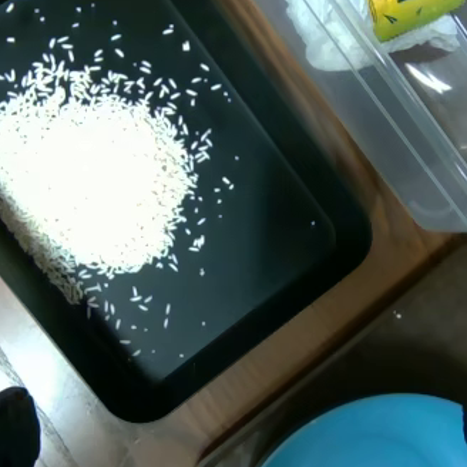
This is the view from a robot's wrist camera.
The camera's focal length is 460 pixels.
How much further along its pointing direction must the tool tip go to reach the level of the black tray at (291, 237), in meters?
0.210 m
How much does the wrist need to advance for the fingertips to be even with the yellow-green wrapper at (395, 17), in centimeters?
23.7 cm
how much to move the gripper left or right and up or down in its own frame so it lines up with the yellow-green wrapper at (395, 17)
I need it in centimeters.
8.7 cm to the right and 7.4 cm up
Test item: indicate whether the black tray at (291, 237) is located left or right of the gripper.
right
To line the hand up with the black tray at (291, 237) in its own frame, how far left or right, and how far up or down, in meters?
0.028 m to the right and 0.058 m down
